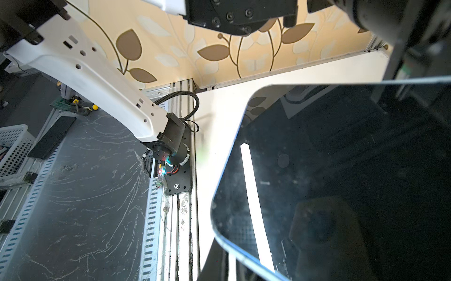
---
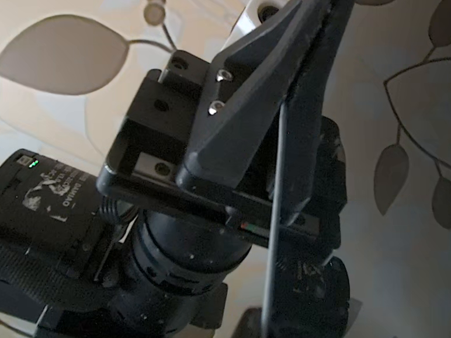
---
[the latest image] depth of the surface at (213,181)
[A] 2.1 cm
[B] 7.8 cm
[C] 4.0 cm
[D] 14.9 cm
D
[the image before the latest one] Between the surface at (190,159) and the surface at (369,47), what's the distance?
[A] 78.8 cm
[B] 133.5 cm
A
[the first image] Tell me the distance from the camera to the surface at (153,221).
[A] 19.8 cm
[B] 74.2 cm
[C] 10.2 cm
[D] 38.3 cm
D
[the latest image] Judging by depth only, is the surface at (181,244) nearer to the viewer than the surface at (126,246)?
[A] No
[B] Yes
B
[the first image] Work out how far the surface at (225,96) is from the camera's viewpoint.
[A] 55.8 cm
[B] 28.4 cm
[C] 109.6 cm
A
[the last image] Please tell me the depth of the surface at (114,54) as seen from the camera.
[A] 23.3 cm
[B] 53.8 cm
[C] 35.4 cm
B
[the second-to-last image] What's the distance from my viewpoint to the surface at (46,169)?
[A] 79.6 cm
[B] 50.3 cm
B
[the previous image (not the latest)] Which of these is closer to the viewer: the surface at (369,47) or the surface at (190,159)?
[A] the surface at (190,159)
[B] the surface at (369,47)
A
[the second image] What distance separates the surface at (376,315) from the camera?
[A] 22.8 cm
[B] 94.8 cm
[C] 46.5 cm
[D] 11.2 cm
A
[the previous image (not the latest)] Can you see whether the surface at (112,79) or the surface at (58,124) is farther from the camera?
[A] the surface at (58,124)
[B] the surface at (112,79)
A
